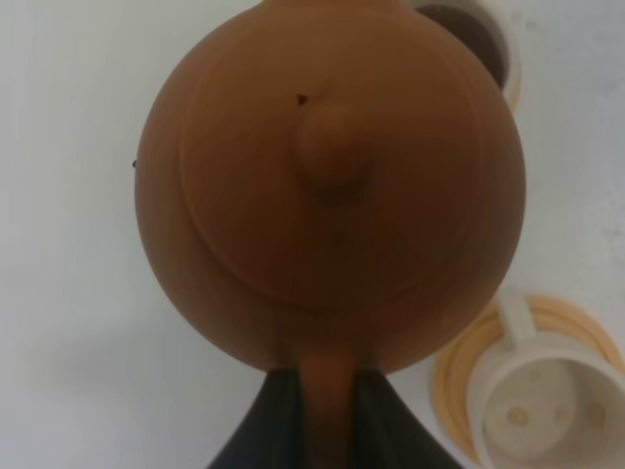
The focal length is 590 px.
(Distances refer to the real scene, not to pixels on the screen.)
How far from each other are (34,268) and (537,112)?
0.210 meters

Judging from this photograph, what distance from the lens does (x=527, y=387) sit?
22.3cm

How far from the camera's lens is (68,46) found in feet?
0.791

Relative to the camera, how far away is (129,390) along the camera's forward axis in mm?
252

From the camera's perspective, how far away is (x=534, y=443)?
224 mm

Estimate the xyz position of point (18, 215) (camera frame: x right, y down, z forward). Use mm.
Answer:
(-123, -7, 252)

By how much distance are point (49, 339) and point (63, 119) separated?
92mm

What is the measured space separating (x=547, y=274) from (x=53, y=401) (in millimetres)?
208

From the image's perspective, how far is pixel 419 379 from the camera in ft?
0.774

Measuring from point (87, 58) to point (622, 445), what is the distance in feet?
0.816

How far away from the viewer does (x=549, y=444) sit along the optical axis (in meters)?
0.223

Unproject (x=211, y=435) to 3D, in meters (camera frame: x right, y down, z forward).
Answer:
(-0.042, 0.085, 0.251)

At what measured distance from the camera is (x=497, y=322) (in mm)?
217

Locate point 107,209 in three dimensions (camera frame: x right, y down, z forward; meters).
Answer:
(-0.083, -0.009, 0.245)

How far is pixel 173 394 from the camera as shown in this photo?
9.88 inches

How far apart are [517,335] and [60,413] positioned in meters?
0.188

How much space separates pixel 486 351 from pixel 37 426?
0.188 meters

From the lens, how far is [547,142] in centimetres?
21.9
